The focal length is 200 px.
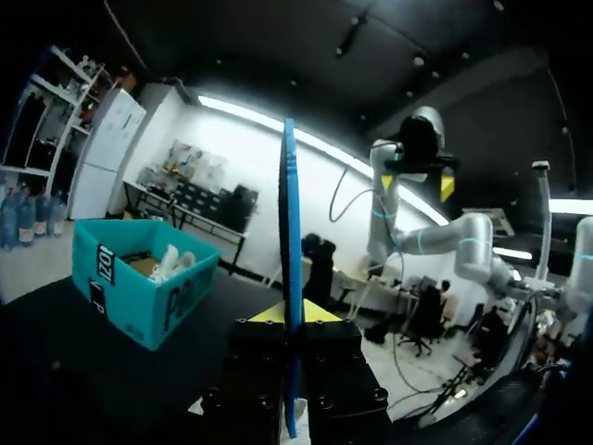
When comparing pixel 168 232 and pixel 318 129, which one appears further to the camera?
pixel 318 129

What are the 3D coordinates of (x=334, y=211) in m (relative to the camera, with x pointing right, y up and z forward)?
(0.654, 0.272, 3.357)

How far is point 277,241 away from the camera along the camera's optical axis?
3191 millimetres

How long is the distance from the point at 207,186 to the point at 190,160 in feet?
2.486

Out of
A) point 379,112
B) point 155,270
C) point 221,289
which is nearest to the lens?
point 155,270

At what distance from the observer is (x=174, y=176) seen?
9.183 ft

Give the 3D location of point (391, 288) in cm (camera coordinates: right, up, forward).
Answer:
(168.1, -109.4, 309.4)

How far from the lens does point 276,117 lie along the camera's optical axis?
2614mm

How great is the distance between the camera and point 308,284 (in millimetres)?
2259

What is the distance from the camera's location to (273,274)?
2.977 metres

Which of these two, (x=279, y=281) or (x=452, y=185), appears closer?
(x=452, y=185)

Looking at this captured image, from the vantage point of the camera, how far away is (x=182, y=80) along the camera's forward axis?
7.461 ft

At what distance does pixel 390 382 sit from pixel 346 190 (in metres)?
3.033

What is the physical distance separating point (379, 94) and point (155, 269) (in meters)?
3.044

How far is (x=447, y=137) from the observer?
6.973ft

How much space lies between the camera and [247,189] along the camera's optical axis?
8.943 feet

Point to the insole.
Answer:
(289, 260)

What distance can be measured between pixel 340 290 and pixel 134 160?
420.6 cm
